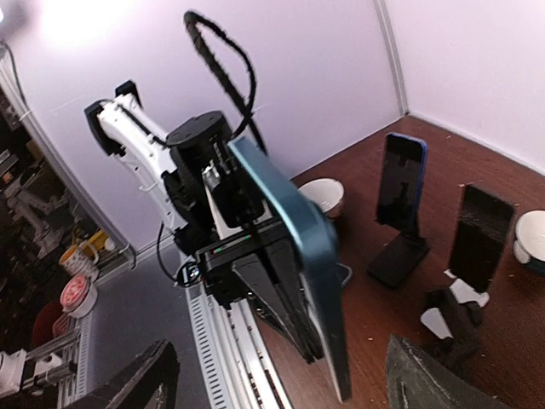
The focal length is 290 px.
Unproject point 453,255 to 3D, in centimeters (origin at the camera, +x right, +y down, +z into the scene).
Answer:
(24.1, 7.2, 34.0)

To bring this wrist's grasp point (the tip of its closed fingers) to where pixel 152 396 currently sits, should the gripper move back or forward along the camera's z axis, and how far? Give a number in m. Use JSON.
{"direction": "back", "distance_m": 0.017}

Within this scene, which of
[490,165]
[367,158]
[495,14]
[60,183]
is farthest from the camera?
[60,183]

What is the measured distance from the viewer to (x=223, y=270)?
194mm

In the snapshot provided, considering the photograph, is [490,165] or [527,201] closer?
[527,201]

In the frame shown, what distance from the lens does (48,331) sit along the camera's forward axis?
1.040 metres

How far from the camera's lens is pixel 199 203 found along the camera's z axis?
291mm

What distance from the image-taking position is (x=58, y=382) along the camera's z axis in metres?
0.503

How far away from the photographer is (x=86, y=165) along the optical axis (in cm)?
64.8

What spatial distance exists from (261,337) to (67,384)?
21.38 inches

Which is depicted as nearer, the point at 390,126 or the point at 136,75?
the point at 136,75

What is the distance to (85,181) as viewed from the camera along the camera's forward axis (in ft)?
2.181

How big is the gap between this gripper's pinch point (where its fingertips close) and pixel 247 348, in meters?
0.430

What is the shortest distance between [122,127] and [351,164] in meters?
0.600

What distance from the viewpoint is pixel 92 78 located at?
21.96 inches

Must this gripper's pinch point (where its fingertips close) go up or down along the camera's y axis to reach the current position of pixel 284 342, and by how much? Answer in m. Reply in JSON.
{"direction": "down", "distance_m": 0.184}

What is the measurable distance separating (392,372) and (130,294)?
0.761m

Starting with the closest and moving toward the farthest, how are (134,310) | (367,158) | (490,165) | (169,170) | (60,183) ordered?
(169,170) → (490,165) → (134,310) → (367,158) → (60,183)

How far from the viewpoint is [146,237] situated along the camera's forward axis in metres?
0.813

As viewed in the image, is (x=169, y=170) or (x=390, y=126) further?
(x=390, y=126)

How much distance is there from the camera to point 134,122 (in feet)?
1.142

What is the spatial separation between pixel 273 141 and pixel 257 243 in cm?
65.2

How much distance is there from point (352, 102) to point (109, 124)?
0.715 metres

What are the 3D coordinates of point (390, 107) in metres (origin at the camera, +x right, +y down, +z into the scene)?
(0.392, -0.326, 0.910)

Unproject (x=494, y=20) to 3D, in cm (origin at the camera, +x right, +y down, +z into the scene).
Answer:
(48.3, -40.4, 42.3)

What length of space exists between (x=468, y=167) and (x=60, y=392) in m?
1.168

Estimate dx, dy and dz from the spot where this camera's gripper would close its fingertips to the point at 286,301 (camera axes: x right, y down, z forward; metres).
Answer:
(0.004, 0.007, 0.081)
